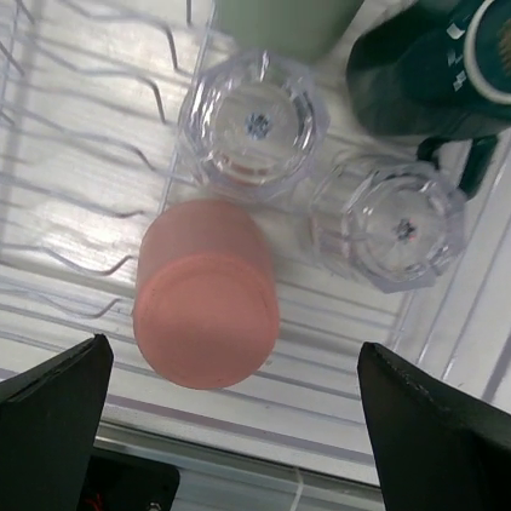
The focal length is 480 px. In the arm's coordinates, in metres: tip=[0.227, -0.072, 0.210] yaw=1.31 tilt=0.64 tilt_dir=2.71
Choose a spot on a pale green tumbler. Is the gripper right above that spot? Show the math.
Pale green tumbler: pixel (283, 18)
Spot straight below the gripper: (225, 311)
Offset right in the image ~ 0.032 m
Offset up in the image ~ 0.125 m
Image right, in the arm's axes = (cos(yaw), sin(yaw)) = (cos(1.31), sin(1.31)) = (0.258, 0.966)
Image up, in the arm's axes = (-sin(yaw), cos(yaw)) = (-0.966, 0.258)
Move = offset right * image right + offset up * image up = 0.032 * (0.258, 0.966) + 0.125 * (-0.966, 0.258) = (-0.112, 0.063) m
New position = tip + move = (0.227, -0.072) + (-0.112, 0.063) = (0.115, -0.009) m
Length of the move = sqrt((-0.112)**2 + 0.063**2) = 0.129 m
Lined up (within 0.02 m)? 0.129 >= 0.02, so no
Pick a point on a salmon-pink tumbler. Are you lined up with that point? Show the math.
Salmon-pink tumbler: pixel (206, 294)
Spot straight below the gripper: (225, 311)
Offset right in the image ~ -0.007 m
Offset up in the image ~ 0.007 m
Image right, in the arm's axes = (cos(yaw), sin(yaw)) = (cos(1.31), sin(1.31)) = (0.258, 0.966)
Image up, in the arm's axes = (-sin(yaw), cos(yaw)) = (-0.966, 0.258)
Move = offset right * image right + offset up * image up = -0.007 * (0.258, 0.966) + 0.007 * (-0.966, 0.258) = (-0.009, -0.005) m
New position = tip + move = (0.227, -0.072) + (-0.009, -0.005) = (0.218, -0.077) m
Length of the move = sqrt((-0.009)**2 + (-0.005)**2) = 0.010 m
Lined up (within 0.02 m)? 0.010 < 0.02, so yes
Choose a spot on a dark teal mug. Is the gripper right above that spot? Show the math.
Dark teal mug: pixel (460, 61)
Spot straight below the gripper: (225, 311)
Offset right in the image ~ 0.100 m
Offset up in the image ~ 0.100 m
Image right, in the arm's axes = (cos(yaw), sin(yaw)) = (cos(1.31), sin(1.31)) = (0.258, 0.966)
Image up, in the arm's axes = (-sin(yaw), cos(yaw)) = (-0.966, 0.258)
Move = offset right * image right + offset up * image up = 0.100 * (0.258, 0.966) + 0.100 * (-0.966, 0.258) = (-0.071, 0.122) m
New position = tip + move = (0.227, -0.072) + (-0.071, 0.122) = (0.156, 0.050) m
Length of the move = sqrt((-0.071)**2 + 0.122**2) = 0.141 m
Lined up (within 0.02 m)? 0.141 >= 0.02, so no
